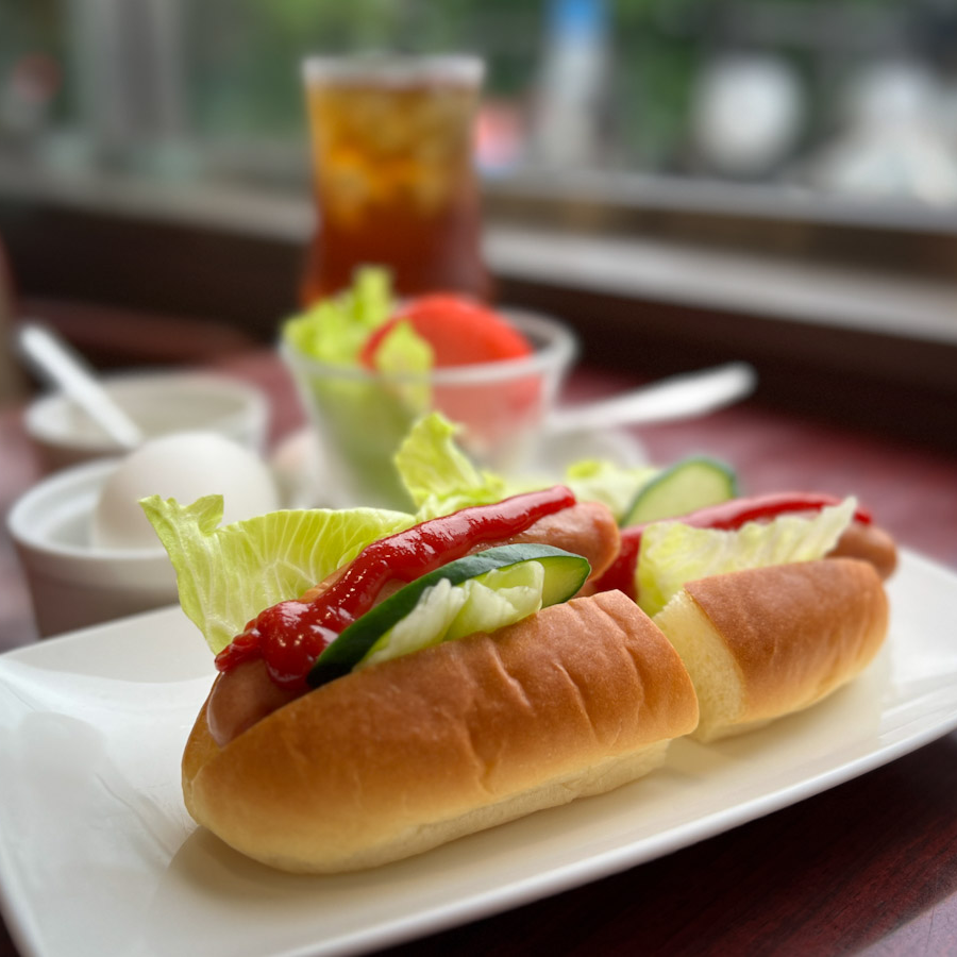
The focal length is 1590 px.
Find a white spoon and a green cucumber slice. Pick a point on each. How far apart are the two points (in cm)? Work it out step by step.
White spoon: at (658, 401), depth: about 54.3 cm
Green cucumber slice: at (453, 573), depth: about 35.3 cm
Gap across the image: about 7.9 cm
Depth gap = 54.3 - 35.3 = 19.0 cm
Distance = sqrt(gap across the image^2 + depth gap^2) = sqrt(7.9^2 + 19.0^2) = 20.6 cm
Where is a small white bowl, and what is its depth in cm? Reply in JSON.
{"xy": [149, 414], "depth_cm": 52.5}
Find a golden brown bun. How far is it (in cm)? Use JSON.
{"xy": [448, 741], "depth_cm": 34.4}
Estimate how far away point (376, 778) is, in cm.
33.8
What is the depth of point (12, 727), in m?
0.360
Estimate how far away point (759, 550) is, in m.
0.399
